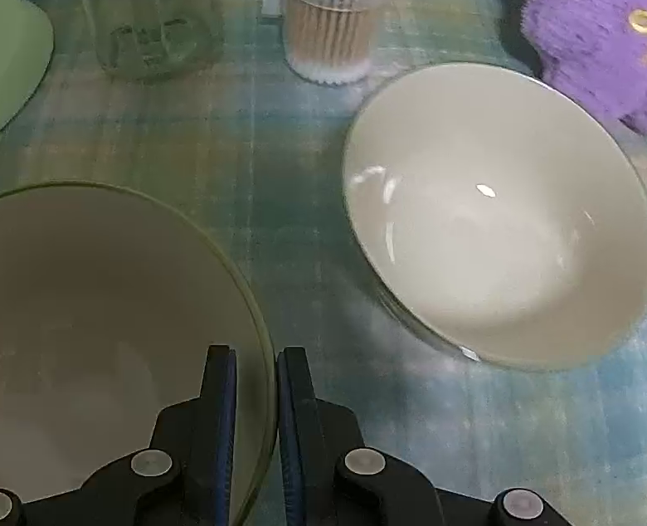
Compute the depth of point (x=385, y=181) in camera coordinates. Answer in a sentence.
Point (x=385, y=181) appears at a camera distance of 18.4cm.
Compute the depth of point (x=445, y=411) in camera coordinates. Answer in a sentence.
Point (x=445, y=411) appears at a camera distance of 20.5cm.
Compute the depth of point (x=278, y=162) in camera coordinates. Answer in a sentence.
Point (x=278, y=162) appears at a camera distance of 25.0cm.
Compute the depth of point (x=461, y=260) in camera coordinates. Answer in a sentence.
Point (x=461, y=260) appears at a camera distance of 21.5cm.
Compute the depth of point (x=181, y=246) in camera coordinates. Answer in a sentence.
Point (x=181, y=246) appears at a camera distance of 13.5cm.
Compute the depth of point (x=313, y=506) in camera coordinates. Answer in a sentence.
Point (x=313, y=506) appears at a camera distance of 7.4cm.
